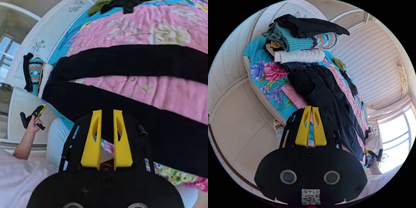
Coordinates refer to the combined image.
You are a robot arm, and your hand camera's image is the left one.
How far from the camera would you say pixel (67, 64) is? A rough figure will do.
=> 0.54 m
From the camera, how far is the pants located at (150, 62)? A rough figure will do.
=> 0.24 m
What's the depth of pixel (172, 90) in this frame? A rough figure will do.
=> 0.19 m
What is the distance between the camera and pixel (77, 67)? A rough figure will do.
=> 0.44 m
